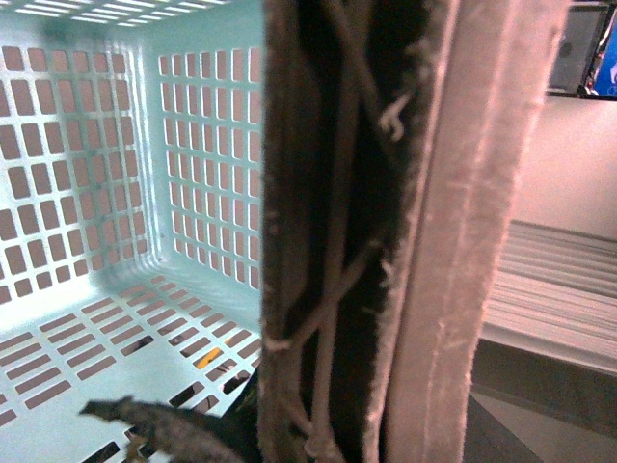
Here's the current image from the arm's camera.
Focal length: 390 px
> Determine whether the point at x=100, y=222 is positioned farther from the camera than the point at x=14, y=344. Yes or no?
Yes
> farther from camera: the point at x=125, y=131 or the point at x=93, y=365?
The point at x=125, y=131
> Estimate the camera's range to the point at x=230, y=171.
29 cm
